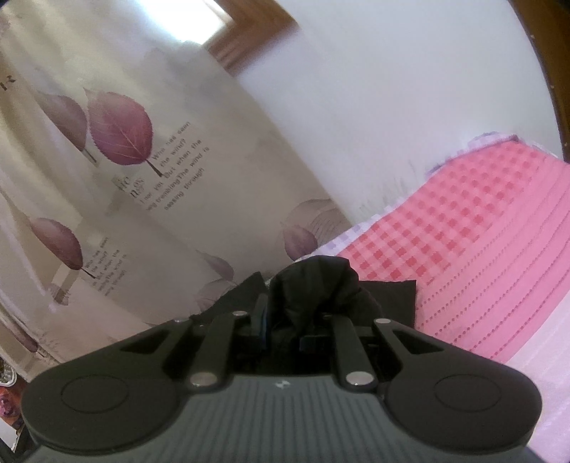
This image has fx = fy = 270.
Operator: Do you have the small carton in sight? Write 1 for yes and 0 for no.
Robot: 0
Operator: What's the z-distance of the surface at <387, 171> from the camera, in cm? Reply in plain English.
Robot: The surface at <387, 171> appears at a camera distance of 41.5 cm.
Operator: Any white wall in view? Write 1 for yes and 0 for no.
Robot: 1
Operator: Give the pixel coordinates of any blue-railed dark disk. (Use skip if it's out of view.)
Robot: skip
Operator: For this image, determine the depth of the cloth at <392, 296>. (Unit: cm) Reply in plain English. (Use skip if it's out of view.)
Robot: The cloth at <392, 296> sits 27.0 cm from the camera.
